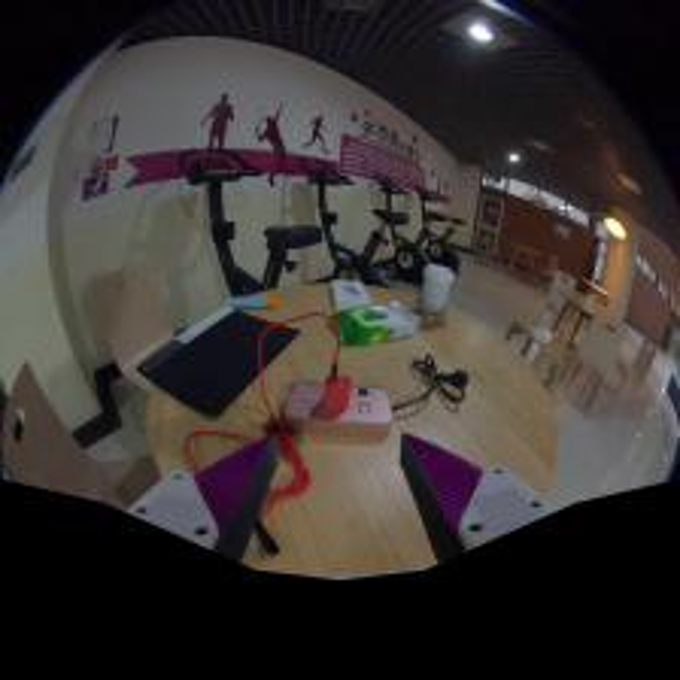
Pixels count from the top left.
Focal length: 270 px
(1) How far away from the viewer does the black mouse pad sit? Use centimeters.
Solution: 45.8 cm.
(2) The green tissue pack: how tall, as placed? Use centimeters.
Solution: 4.8 cm.
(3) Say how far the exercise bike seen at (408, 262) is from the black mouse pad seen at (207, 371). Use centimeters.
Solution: 321.1 cm.
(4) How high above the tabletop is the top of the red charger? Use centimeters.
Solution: 7.9 cm.
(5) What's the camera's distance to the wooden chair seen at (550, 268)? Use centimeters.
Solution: 521.6 cm.
